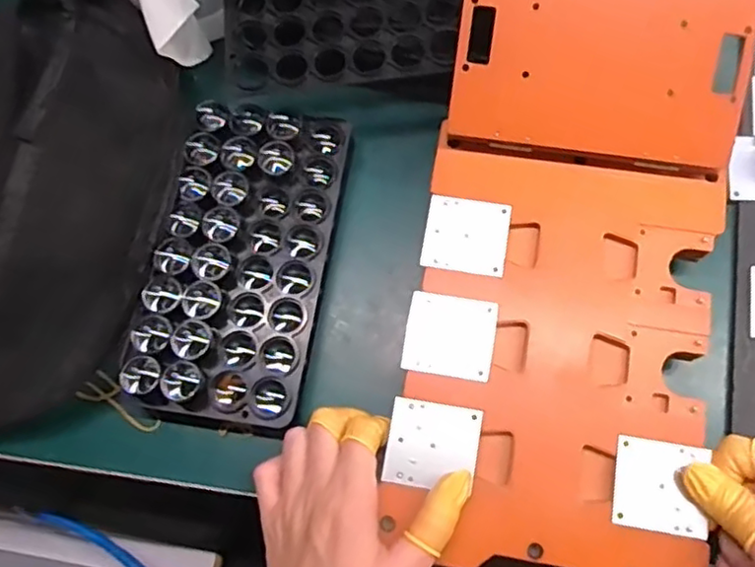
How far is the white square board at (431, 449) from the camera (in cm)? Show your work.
Opposite edges: (387, 440), (477, 456)
Real size ≈ 4.9 cm
Apparent size = √((477 - 387)² + (456 - 440)²) = 91 px
Focal length ≈ 640 px
Depth = focal length × real size / apparent size = 640 × 4.9 / 91 = 34.5 cm
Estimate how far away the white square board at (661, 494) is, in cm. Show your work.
Opposite edges: (661, 441), (661, 533)
Real size ≈ 4.7 cm
Apparent size = 533 - 441 = 92 px
Depth = focal length × real size / apparent size = 640 × 4.7 / 92 = 32.7 cm
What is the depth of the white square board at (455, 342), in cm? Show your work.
Opposite edges: (405, 329), (494, 344)
Real size ≈ 5.0 cm
Apparent size = √((494 - 405)² + (344 - 329)²) = 90 px
Depth = focal length × real size / apparent size = 640 × 5.0 / 90 = 35.6 cm
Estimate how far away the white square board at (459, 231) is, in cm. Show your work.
Opposite edges: (424, 231), (507, 243)
Real size ≈ 4.9 cm
Apparent size = √((507 - 424)² + (243 - 231)²) = 84 px
Depth = focal length × real size / apparent size = 640 × 4.9 / 84 = 37.3 cm
